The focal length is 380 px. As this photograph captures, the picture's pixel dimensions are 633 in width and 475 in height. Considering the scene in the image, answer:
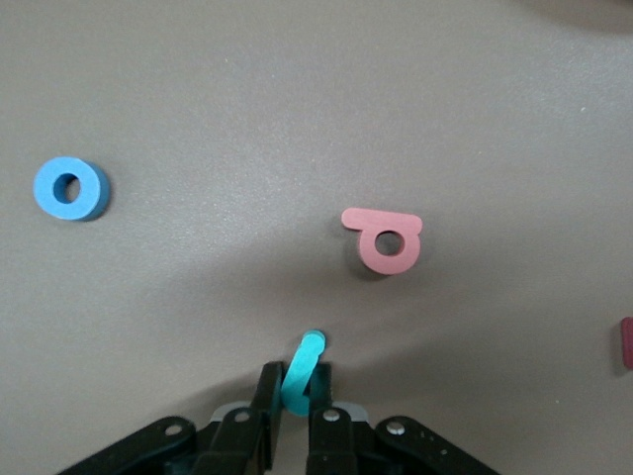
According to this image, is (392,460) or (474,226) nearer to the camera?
(392,460)

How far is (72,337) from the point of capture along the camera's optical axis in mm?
155

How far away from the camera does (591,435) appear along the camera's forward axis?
16.6 cm

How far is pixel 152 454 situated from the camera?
0.324 ft

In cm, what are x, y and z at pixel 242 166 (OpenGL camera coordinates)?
(-3.2, 3.1, -15.8)

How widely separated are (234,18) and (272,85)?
0.104 ft

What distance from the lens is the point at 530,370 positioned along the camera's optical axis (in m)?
0.164

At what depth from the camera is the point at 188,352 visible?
0.516ft

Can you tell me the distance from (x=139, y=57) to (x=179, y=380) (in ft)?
0.437

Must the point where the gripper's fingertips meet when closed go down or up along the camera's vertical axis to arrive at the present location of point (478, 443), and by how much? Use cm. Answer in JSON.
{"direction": "down", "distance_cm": 2.5}

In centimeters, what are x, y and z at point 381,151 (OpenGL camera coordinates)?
(2.6, 3.8, -16.1)

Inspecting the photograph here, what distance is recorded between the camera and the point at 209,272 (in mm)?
158

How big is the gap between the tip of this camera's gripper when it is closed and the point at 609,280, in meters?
0.144

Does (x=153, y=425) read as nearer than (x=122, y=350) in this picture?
Yes

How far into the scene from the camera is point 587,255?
165 mm

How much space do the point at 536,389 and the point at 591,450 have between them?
36 millimetres

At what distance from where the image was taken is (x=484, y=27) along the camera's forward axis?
16.2 cm

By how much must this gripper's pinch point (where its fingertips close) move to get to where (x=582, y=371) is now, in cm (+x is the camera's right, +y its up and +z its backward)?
(12.5, 0.6, -0.1)

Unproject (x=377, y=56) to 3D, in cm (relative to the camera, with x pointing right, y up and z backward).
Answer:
(2.4, 7.8, -16.0)

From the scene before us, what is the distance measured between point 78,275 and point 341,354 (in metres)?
0.113

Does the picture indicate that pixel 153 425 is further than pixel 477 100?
No

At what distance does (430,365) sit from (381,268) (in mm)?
48

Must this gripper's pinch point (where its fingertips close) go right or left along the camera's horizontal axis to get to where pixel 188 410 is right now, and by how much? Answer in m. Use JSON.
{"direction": "left", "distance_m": 0.044}

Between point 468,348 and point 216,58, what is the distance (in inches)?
6.34

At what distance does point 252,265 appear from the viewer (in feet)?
0.520
